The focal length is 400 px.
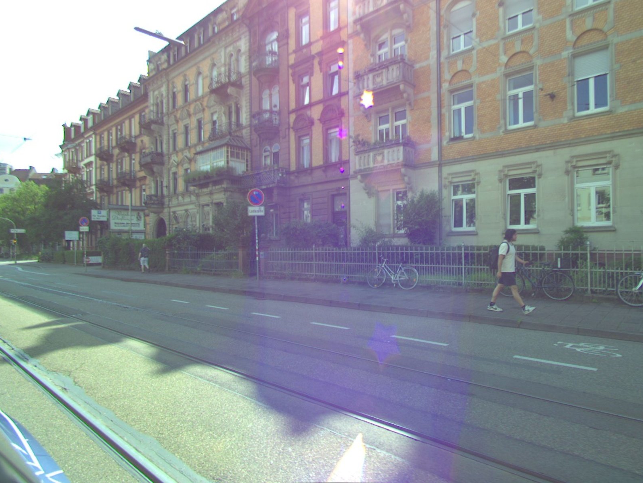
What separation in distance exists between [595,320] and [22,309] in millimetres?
13364

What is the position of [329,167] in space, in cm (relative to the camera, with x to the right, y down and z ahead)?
(49, -408, 2269)

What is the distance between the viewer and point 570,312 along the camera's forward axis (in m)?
8.16

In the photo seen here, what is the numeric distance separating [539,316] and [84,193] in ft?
156

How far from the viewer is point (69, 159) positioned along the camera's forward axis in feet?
189

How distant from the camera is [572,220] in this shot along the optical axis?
47.2 ft

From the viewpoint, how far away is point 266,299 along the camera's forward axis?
13013mm

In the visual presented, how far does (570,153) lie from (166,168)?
32.4 m

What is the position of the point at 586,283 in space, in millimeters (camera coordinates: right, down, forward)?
(6226, 955, 9126)

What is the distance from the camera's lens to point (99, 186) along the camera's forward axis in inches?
1811

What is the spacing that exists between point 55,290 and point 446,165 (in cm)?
1707

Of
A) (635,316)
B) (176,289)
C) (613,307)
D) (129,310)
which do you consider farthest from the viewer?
(176,289)

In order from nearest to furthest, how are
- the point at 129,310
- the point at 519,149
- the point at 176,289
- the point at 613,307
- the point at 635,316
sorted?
1. the point at 635,316
2. the point at 613,307
3. the point at 129,310
4. the point at 519,149
5. the point at 176,289

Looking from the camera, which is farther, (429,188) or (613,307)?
(429,188)

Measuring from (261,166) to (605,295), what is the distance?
22.2 metres

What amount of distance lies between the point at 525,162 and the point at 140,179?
36977 millimetres

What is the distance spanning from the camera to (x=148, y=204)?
39.4 m

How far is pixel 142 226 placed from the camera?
108 ft

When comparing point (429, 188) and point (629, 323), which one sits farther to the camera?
point (429, 188)

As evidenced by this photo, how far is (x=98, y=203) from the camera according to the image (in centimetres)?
4952

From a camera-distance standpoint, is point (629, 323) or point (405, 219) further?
point (405, 219)

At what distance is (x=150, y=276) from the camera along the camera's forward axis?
23.5 meters

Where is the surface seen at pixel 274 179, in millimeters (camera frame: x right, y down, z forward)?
(-2860, -3705, 24881)
